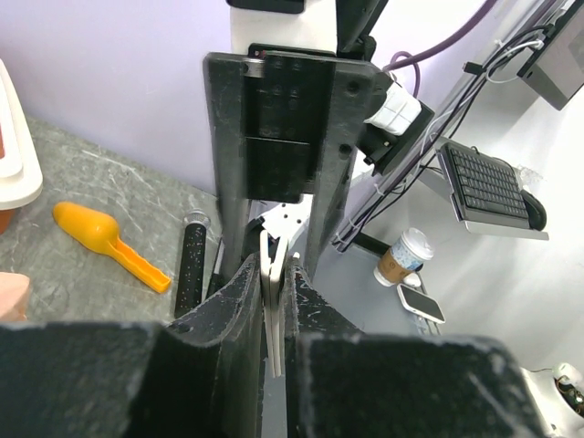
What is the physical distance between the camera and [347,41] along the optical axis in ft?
0.79

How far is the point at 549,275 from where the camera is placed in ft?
3.71

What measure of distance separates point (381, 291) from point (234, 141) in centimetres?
75.6

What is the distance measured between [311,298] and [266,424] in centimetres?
47.7

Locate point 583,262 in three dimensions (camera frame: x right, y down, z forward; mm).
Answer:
(908, 127, 1095)

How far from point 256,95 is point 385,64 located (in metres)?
0.56

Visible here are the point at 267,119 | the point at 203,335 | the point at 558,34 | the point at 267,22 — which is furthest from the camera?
the point at 558,34

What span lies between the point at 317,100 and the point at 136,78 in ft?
2.05

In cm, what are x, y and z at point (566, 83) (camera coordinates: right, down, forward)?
(53.3, -26.7, 68.3)

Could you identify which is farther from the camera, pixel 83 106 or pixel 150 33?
pixel 83 106

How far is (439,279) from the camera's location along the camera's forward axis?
114.3 cm

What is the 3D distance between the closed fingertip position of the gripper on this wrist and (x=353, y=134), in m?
0.09

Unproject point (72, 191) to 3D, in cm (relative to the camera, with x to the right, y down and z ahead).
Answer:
(-38.0, -5.3, 61.7)

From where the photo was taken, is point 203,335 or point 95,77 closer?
point 203,335

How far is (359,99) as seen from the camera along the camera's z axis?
19.1cm

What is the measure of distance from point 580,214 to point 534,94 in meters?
0.43

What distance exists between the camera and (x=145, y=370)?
40 millimetres

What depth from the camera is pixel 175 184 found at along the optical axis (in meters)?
0.77

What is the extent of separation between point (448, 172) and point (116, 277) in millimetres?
571

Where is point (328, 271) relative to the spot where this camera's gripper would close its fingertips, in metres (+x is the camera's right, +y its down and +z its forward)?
(0.093, 0.097, 0.674)

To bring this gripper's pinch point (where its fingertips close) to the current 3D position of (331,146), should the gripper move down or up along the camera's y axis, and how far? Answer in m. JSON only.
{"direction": "up", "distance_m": 0.059}

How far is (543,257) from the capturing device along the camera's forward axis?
3.574ft

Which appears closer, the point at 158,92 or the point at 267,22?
the point at 267,22

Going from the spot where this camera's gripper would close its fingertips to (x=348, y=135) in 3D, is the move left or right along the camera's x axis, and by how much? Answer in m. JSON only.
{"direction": "right", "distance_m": 0.037}

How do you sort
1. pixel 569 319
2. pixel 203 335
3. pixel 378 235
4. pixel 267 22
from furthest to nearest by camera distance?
pixel 569 319, pixel 378 235, pixel 267 22, pixel 203 335

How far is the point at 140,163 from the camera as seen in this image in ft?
2.50

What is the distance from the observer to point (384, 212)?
996mm
